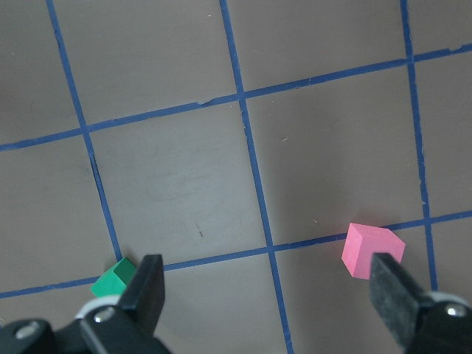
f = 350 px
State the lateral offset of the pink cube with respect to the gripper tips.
right 148 millimetres
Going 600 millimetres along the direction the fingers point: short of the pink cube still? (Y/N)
N
